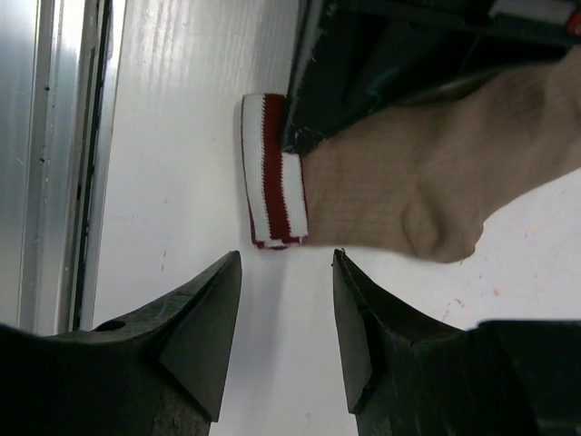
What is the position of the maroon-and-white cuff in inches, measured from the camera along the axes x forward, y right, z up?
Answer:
(7.2, -0.5, 0.9)
